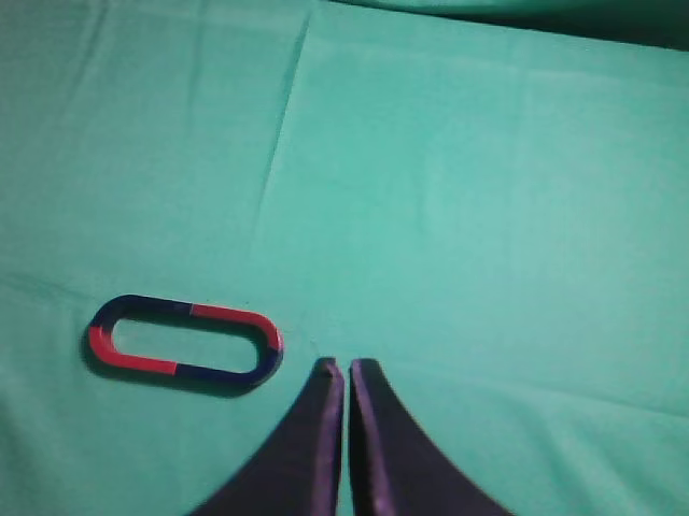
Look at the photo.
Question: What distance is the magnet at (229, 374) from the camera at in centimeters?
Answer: It's 43.4 cm away.

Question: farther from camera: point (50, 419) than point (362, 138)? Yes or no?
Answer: no

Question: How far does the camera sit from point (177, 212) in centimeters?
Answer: Approximately 50.3 cm.

